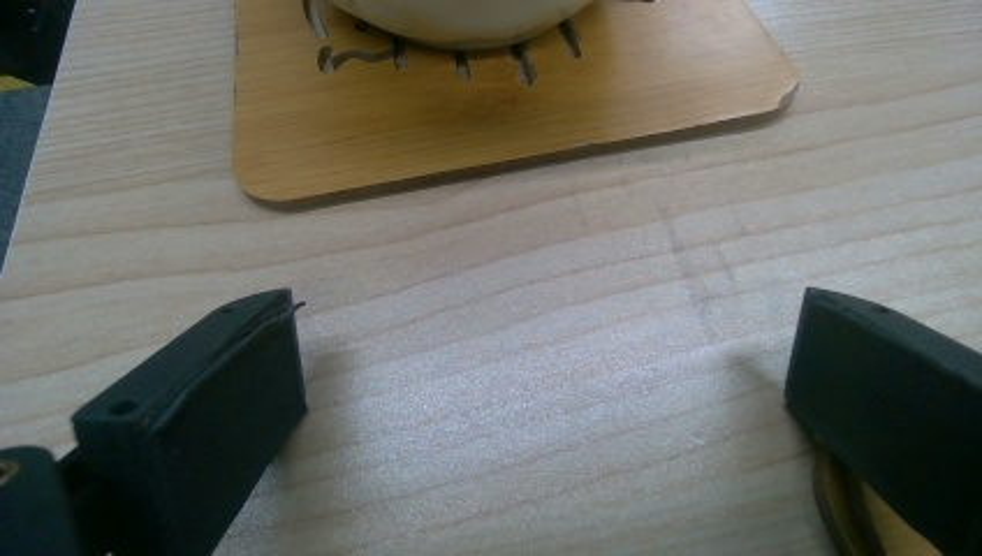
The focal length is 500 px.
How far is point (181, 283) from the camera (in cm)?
10.7
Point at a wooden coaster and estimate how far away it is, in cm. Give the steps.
Location: (353, 133)
Edge pixels: (237, 101), (786, 101)
Apparent span = 786 - 237 = 549 px
True span ~ 13.8 cm
Distance from the camera = focal length * true span / apparent span = 500 * 13.8 / 549 = 12.6 cm
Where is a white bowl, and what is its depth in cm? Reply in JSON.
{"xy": [452, 24], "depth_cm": 11.2}
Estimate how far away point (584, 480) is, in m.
0.089
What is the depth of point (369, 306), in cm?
10.5
